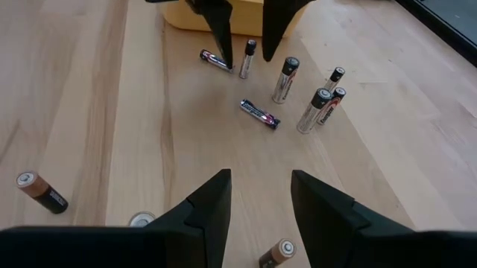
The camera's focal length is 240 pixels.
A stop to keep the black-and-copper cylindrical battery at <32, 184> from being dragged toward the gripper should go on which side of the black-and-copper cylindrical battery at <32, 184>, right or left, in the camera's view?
right

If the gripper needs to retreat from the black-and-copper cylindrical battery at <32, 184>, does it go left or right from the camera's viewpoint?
right

